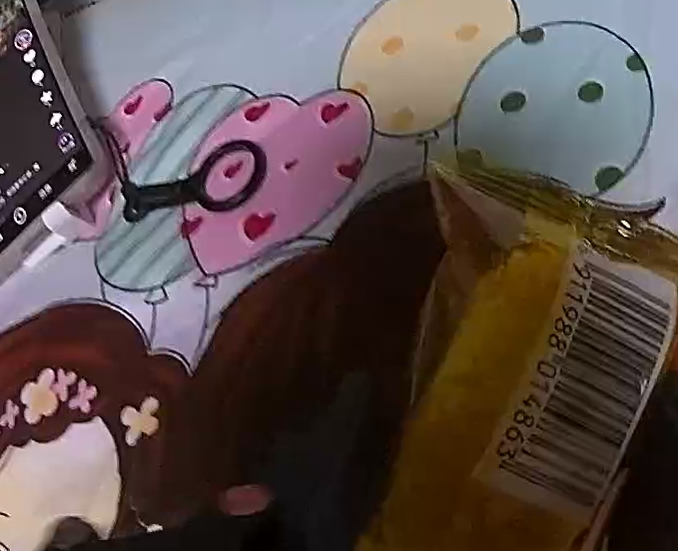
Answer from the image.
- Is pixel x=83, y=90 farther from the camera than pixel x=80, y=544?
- yes
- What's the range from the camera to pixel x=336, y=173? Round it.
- It's about 7 inches away.
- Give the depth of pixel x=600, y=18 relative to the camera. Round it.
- Maybe 7 inches.
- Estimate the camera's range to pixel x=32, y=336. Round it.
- Roughly 7 inches from the viewpoint.
